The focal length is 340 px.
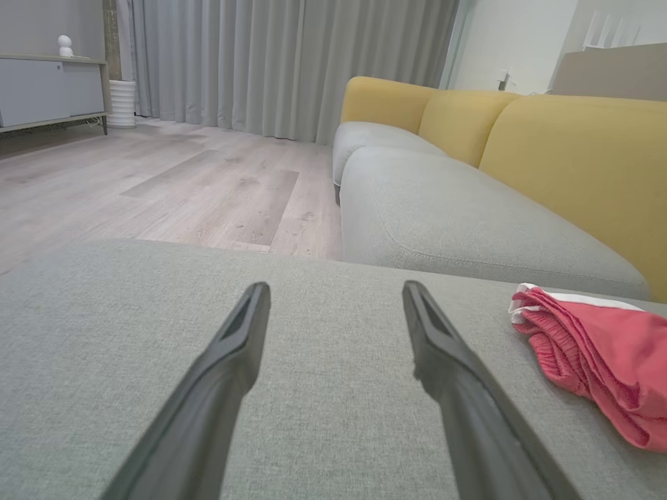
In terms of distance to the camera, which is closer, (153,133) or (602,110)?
(602,110)

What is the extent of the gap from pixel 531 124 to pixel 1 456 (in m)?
1.497

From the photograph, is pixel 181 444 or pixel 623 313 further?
pixel 623 313

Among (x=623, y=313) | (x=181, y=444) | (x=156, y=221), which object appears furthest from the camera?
(x=156, y=221)

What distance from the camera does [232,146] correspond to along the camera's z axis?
9.125 feet

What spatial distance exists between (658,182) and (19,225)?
5.936ft

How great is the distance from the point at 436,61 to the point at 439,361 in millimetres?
3845

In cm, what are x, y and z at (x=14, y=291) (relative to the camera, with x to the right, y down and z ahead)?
(-28.6, 3.7, 29.4)

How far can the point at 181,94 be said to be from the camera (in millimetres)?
3359

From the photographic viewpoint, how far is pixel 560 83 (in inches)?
62.16

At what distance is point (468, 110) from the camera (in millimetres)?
1773

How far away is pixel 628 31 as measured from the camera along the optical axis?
4.792 feet

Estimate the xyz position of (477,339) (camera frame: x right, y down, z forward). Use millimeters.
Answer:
(128, 80, 297)

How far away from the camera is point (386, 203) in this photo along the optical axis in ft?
2.591

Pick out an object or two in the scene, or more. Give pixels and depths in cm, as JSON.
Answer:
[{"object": "folded garment", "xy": [639, 368], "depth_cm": 23.0}]

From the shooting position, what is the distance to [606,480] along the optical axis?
0.189 metres

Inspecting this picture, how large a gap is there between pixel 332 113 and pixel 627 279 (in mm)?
3216

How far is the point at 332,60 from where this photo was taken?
3273 mm
